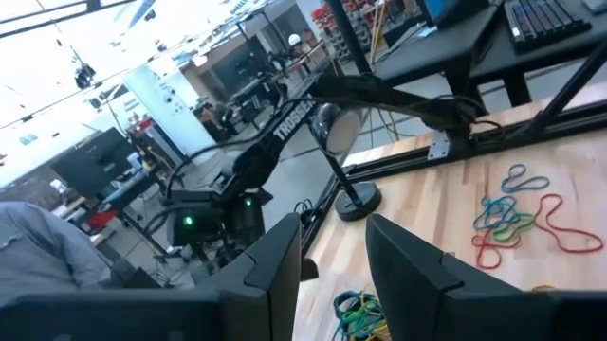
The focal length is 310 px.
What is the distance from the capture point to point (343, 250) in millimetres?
707

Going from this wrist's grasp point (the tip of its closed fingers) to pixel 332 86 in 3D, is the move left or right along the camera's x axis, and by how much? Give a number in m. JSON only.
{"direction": "right", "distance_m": 0.034}

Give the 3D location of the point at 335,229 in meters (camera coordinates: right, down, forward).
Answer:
(0.074, 0.145, 0.789)

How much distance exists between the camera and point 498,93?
0.919 metres

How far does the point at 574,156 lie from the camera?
1.837 feet

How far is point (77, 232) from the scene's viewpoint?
120.2 cm

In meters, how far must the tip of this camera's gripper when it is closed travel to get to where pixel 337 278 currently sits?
0.577

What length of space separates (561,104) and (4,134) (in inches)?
181.17

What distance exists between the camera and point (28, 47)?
3.372 metres

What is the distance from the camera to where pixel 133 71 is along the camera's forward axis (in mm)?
4587

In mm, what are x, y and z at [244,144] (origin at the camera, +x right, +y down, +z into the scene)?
(-93, -43, 462)

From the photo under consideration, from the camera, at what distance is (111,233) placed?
3425 mm

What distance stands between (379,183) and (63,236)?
117.5cm

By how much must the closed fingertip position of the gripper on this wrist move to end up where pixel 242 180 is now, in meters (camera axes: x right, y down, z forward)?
(-0.100, -0.009, 0.324)

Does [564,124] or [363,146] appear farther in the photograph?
[363,146]

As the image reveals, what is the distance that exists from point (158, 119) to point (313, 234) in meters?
4.703

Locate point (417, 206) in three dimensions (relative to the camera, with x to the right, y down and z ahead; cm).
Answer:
(25.0, 7.5, 68.7)

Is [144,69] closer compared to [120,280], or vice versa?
[120,280]

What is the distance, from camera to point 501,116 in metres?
0.760

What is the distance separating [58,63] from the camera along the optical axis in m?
3.644

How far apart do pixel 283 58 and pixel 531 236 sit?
4.694 m

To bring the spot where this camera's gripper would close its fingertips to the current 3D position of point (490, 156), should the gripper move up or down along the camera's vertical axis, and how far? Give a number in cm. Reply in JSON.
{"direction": "up", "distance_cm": 5.6}

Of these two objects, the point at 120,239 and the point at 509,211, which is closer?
the point at 509,211

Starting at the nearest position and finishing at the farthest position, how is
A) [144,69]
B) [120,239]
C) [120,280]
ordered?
[120,280], [120,239], [144,69]

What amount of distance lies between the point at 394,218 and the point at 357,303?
0.240 meters

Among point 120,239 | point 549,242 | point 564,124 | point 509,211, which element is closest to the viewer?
point 549,242

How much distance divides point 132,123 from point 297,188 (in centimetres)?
284.6
